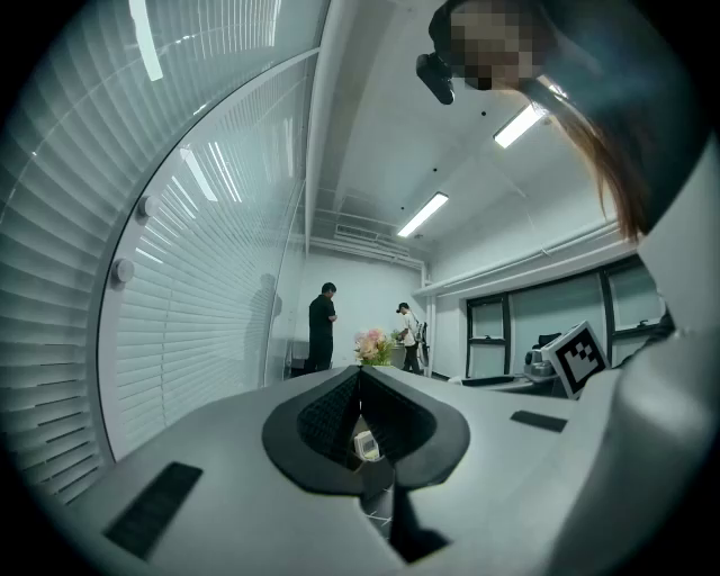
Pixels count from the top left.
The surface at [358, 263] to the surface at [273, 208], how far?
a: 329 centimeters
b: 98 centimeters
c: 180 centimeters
a: 329 centimeters

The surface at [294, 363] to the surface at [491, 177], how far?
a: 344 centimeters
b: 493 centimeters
b: 493 centimeters

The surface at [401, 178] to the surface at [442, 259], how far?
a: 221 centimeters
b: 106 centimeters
a: 221 centimeters

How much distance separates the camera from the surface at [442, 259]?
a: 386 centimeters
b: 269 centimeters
a: 386 centimeters

